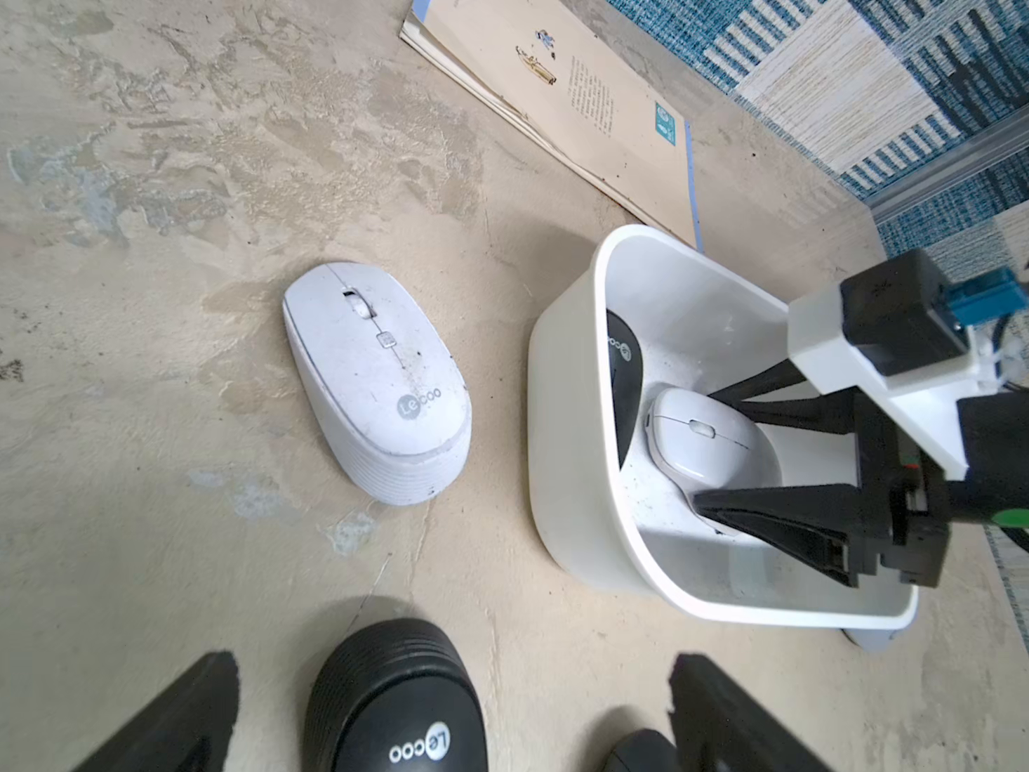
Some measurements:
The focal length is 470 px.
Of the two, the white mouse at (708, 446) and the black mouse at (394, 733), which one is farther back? The white mouse.
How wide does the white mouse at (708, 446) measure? ~5.2 centimeters.
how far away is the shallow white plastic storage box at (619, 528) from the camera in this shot ~16.3 centimeters.
